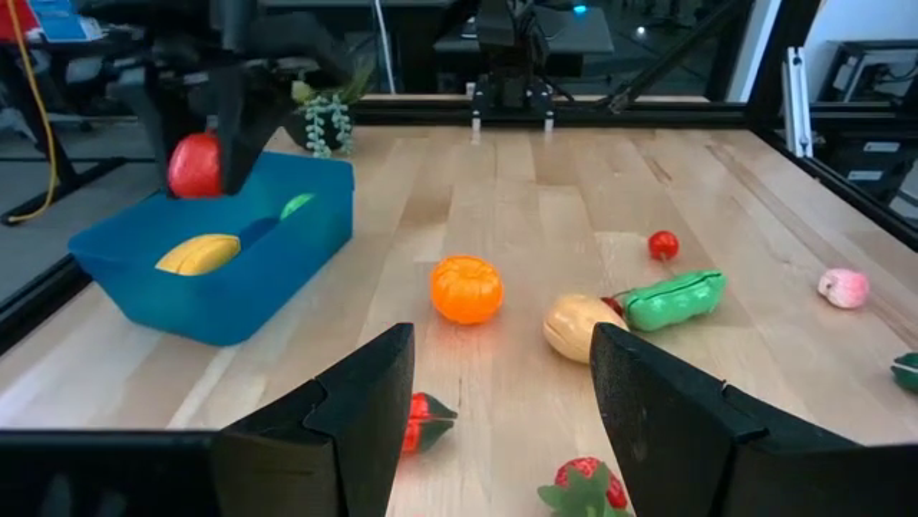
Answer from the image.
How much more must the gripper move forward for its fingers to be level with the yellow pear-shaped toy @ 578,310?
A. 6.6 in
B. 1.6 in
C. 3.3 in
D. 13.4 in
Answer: A
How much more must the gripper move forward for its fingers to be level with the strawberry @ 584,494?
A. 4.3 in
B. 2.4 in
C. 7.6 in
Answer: B
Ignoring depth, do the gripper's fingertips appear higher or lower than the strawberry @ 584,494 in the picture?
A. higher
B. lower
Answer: A
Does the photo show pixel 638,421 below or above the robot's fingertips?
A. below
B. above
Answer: A
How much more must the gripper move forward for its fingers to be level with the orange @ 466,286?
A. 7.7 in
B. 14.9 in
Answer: A
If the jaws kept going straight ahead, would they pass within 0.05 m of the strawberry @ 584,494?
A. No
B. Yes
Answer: A
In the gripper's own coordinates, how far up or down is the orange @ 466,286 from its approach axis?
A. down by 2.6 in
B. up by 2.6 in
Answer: A
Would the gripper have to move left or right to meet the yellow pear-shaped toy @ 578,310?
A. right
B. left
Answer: A
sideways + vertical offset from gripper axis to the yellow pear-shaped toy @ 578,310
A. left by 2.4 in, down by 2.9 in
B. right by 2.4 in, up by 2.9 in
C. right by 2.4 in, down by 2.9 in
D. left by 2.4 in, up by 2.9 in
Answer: C
